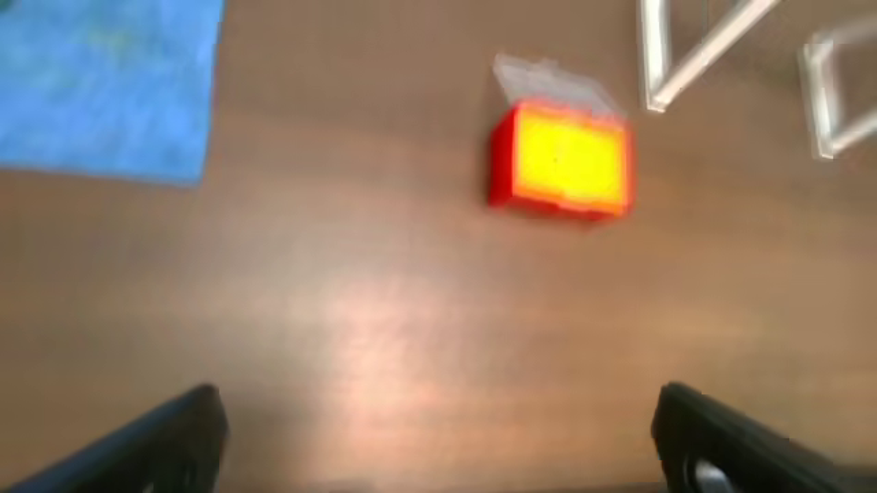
1. how much distance between gripper fingers and the blue cloth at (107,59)
A. 0.399 m
B. 0.645 m
A
